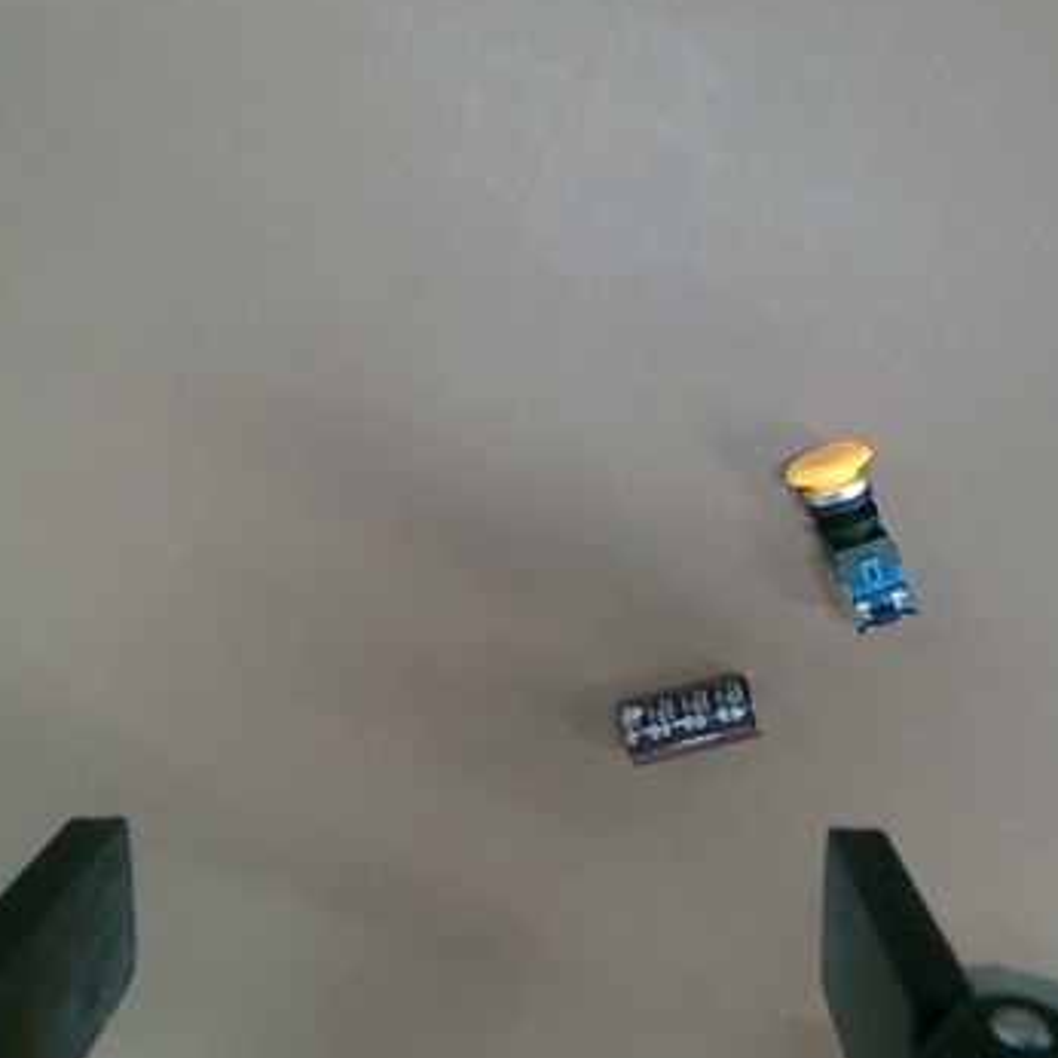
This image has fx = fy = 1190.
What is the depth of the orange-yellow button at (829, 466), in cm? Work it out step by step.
True span ≈ 4.0 cm
Opposite edges: (787, 481), (874, 452)
Span in the image = √((874 − 787)² + (481 − 452)²) = 92 px
Depth = focal length × true span / span in the image = 1190 × 4.0 / 92 = 51.7 cm
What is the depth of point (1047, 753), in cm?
56.3
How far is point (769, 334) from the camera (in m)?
0.546
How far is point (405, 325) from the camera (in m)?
0.553
